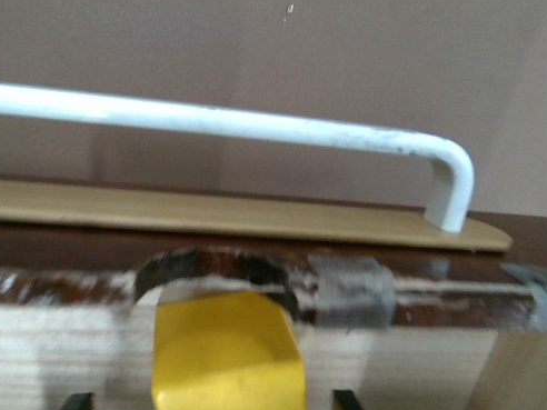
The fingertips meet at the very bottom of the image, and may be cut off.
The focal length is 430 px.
(1) Compute the x-y correction (gripper frame, no approach) needed to point the gripper at the handle seen at (196,116). Give it in centimetres.
Solution: 0.2 cm to the left, 10.0 cm up
(2) How far vertically does the block seen at (231,381) sit from the gripper's forward line, in the gripper's own frame (centimetres)?
Solution: 2.0 cm up
(3) Tell me the sideways offset of the block seen at (231,381) relative to the end effector. Give it in centimetres.
Solution: 0.7 cm to the right
